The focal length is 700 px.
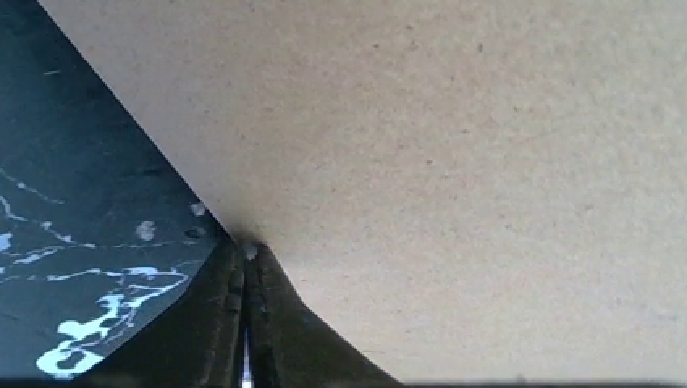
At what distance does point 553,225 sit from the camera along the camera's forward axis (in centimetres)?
12.3

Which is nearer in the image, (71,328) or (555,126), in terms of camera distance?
(555,126)

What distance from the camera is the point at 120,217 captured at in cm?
12.6

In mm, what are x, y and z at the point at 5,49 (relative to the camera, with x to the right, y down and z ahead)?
(-44, -19, 86)

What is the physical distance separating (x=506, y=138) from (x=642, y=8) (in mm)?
27

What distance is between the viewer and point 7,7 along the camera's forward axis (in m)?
0.08

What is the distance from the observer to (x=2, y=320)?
0.476 feet

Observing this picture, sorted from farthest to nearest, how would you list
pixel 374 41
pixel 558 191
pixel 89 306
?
pixel 89 306 → pixel 558 191 → pixel 374 41

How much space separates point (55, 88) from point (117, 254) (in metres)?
0.05

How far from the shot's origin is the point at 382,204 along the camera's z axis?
121 mm

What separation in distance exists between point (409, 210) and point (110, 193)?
5.2 centimetres

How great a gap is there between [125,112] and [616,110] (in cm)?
6.9

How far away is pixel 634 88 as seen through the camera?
93mm

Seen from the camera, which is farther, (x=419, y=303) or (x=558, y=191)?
(x=419, y=303)

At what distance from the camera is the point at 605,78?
91 millimetres

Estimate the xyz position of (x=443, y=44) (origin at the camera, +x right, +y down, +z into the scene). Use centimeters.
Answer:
(1.2, -1.9, 8.8)

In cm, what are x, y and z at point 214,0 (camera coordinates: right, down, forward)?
(-1.5, -2.3, 8.1)

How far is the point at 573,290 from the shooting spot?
0.14 metres

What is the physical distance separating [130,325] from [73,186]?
6.2cm

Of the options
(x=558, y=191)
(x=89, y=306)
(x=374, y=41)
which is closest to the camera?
(x=374, y=41)

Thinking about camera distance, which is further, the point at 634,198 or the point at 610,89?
the point at 634,198

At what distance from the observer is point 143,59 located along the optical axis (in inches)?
3.54
